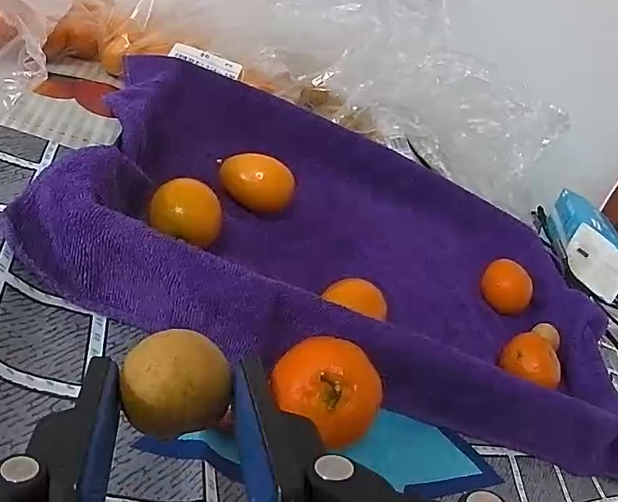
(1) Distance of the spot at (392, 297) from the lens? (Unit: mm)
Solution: Approximately 282 millimetres.
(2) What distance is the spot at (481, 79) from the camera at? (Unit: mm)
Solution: Approximately 441 millimetres.
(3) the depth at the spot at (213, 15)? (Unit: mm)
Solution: Approximately 379 millimetres.
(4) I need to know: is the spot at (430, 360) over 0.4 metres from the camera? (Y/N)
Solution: N.
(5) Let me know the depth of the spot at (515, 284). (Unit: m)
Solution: Approximately 0.330 metres.
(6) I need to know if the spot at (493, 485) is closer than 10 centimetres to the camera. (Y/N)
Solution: N.
